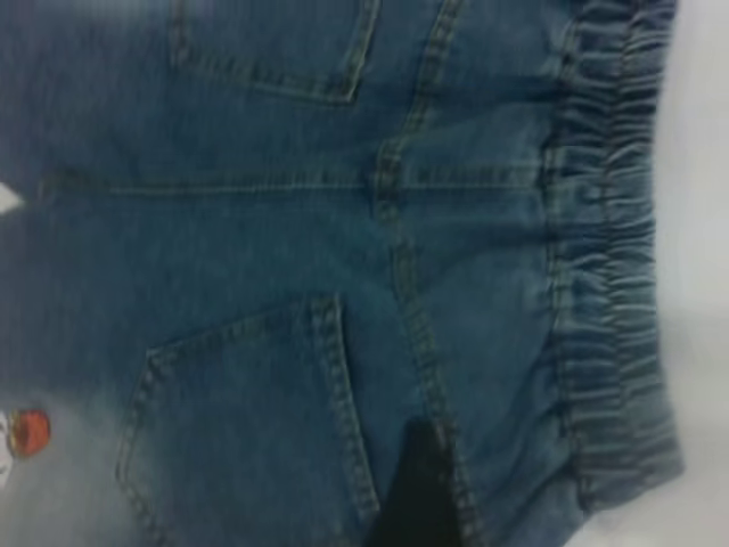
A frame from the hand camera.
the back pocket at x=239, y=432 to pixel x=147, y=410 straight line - 5.4 cm
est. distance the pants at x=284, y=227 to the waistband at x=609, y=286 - 15.5 cm
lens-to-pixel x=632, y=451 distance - 26.7 cm
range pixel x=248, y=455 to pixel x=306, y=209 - 12.3 cm
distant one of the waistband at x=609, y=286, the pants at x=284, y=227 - The pants
